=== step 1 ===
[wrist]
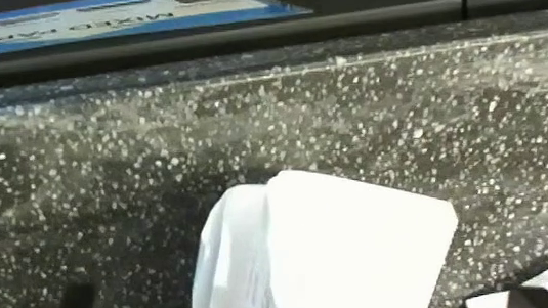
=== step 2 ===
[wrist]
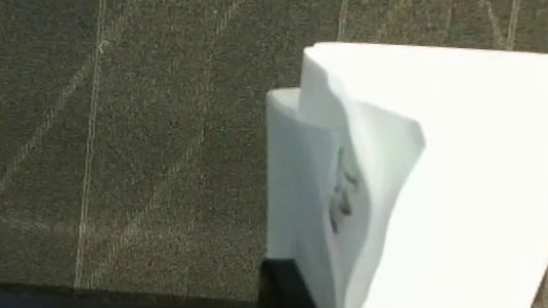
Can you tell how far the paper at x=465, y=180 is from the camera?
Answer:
Approximately 5.3in.
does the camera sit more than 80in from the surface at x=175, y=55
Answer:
No.
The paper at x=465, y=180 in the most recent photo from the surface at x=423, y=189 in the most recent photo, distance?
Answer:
Approximately 0.3in.
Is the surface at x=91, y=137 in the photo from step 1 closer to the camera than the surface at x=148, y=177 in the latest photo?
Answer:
Yes.
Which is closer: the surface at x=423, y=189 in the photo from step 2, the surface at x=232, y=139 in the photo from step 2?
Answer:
The surface at x=423, y=189 in the photo from step 2.
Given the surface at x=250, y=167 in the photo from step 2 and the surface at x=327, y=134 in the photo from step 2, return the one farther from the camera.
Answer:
The surface at x=250, y=167 in the photo from step 2.
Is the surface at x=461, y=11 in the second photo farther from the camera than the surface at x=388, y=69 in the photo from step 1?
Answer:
Yes.
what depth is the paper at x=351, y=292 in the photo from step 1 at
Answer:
Approximately 10.7in.
